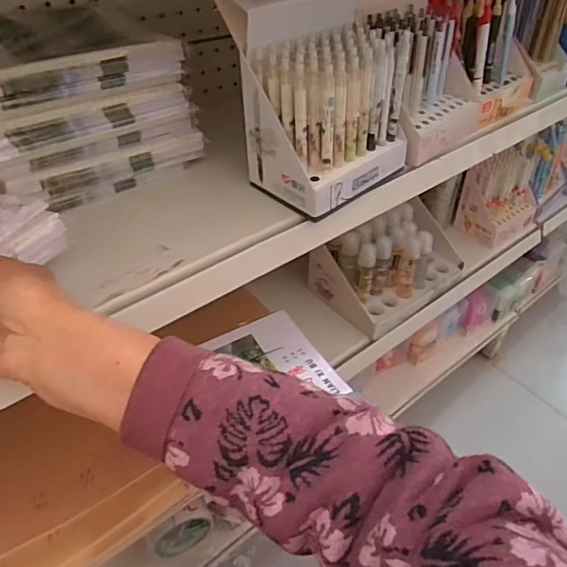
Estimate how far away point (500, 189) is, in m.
0.944
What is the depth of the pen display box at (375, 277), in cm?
82.9
